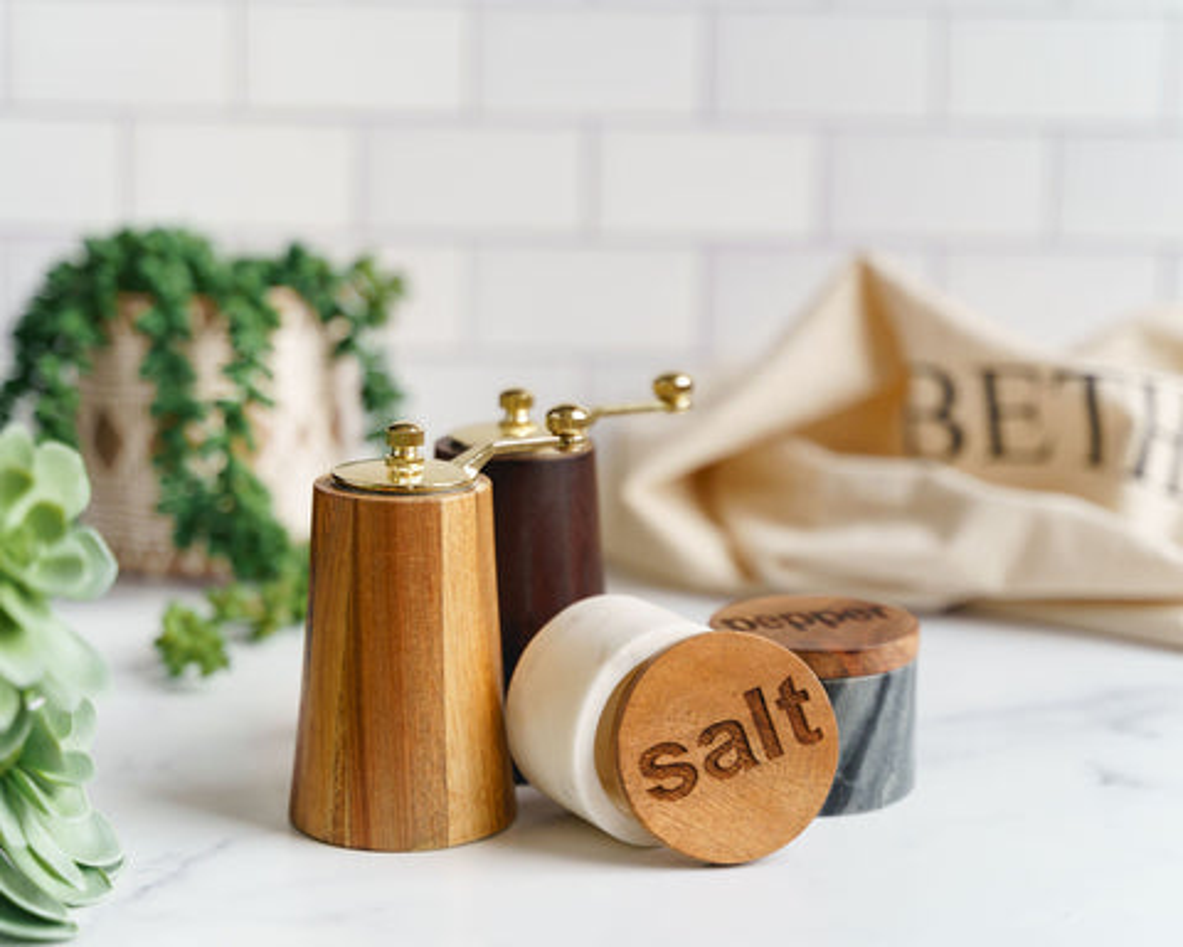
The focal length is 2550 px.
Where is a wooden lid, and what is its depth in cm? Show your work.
Pixel: (723, 746)
Edge pixels: (602, 775), (834, 721)
Apparent size = √((834 - 602)² + (775 - 721)²) = 238 px
Real size ≈ 7.5 cm
Distance = focal length · real size / apparent size = 2550 · 7.5 / 238 = 80.4 cm
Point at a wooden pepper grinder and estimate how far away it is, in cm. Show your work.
Pixel: (405, 652)
Edge pixels: (385, 849), (420, 430)
Apparent size = √((420 - 385)² + (849 - 430)²) = 420 px
Real size ≈ 13.5 cm
Distance = focal length · real size / apparent size = 2550 · 13.5 / 420 = 82.0 cm
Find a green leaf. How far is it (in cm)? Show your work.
Pixel: (62, 477)
Edge pixels: (43, 445), (80, 514)
Apparent size = √((80 - 43)² + (514 - 445)²) = 78 px
Real size ≈ 2.2 cm
Distance = focal length · real size / apparent size = 2550 · 2.2 / 78 = 71.9 cm
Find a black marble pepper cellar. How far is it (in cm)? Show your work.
Pixel: (851, 684)
Edge pixels: (804, 598), (908, 792)
Apparent size = √((908 - 804)² + (792 - 598)²) = 220 px
Real size ≈ 7.5 cm
Distance = focal length · real size / apparent size = 2550 · 7.5 / 220 = 86.9 cm
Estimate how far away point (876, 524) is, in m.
1.160
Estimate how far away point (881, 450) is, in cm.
124.2
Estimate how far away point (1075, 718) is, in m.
0.980
